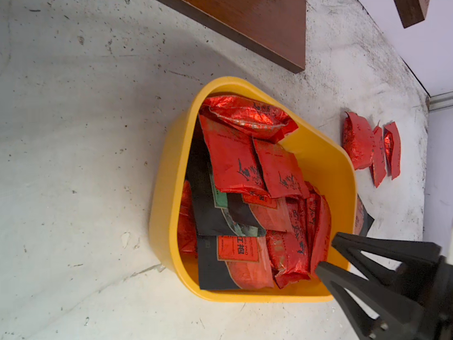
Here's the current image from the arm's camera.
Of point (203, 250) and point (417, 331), point (203, 250) is lower.
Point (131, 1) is 0 centimeters above the table.
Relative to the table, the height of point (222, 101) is 6 centimeters.
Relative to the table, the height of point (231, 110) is 6 centimeters.
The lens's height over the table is 23 centimeters.
